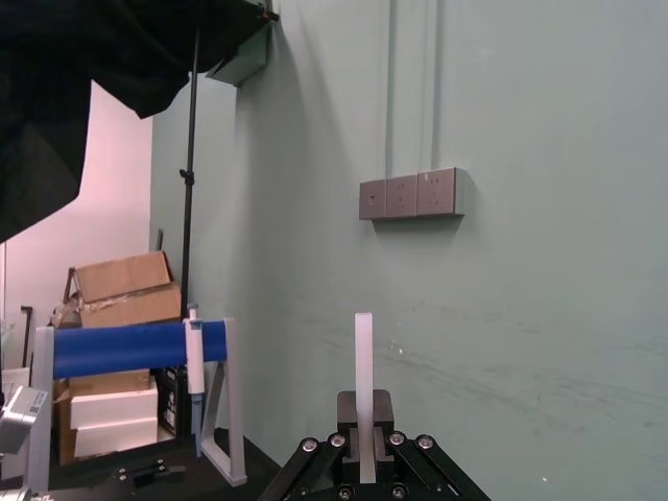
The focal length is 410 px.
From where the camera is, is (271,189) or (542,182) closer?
(542,182)

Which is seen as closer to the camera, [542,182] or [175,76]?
[542,182]

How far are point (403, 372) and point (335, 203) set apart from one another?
458mm

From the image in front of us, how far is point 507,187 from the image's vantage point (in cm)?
70.7

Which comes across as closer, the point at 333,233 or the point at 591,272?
the point at 591,272

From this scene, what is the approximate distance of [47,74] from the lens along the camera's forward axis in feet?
3.738

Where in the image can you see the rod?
(362, 365)

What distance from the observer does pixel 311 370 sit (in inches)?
45.17

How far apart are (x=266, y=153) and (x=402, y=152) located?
24.06 inches

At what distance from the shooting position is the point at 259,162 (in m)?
1.402

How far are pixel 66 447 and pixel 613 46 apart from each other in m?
2.029

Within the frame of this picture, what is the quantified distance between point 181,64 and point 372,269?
819 mm

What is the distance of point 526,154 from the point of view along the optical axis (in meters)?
0.682

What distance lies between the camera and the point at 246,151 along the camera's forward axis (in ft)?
4.863

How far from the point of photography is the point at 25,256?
2.160m

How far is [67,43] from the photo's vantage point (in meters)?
1.085

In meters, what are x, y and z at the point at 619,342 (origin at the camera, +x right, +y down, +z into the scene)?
(0.396, 0.121, 0.573)

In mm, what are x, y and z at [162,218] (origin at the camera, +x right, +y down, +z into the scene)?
(-989, -217, 2305)
